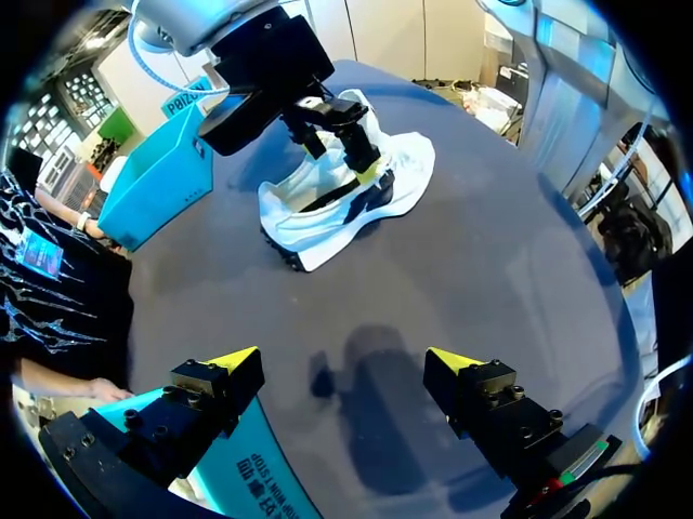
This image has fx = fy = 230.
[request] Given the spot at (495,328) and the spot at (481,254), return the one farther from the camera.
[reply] The spot at (481,254).
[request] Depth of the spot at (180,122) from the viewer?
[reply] 48.9cm.
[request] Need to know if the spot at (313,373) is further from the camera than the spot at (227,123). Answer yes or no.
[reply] Yes.
